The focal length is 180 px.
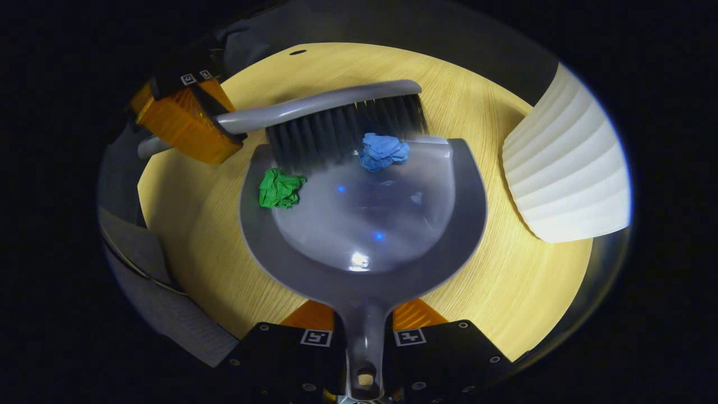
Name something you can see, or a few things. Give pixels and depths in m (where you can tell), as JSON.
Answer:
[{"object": "ribbed white bin", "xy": [566, 168]}, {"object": "grey black-bristled broom", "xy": [336, 120]}, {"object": "round wooden table", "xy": [504, 292]}, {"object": "grey plastic dustpan", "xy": [364, 235], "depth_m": 0.164}]

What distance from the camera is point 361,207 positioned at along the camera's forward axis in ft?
0.560

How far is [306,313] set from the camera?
0.092 metres

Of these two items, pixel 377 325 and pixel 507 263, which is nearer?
pixel 377 325

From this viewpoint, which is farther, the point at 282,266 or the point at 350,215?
the point at 350,215

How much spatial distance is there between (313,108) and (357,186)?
0.304 feet

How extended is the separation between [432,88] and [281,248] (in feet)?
1.245

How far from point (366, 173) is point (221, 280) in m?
0.241

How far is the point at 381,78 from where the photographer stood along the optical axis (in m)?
0.260

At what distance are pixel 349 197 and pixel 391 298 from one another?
0.109 m

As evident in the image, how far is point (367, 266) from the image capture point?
0.154 m

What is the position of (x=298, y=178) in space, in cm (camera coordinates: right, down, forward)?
(-6.1, -3.1, 17.0)

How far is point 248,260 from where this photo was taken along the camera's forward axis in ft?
0.567

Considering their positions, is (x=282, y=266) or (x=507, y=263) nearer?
(x=282, y=266)

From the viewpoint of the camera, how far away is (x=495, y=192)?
0.192 metres

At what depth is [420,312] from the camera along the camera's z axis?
0.088 m

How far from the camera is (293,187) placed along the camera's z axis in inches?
6.52

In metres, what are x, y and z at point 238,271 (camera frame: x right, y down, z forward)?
(-0.148, 0.090, 0.168)
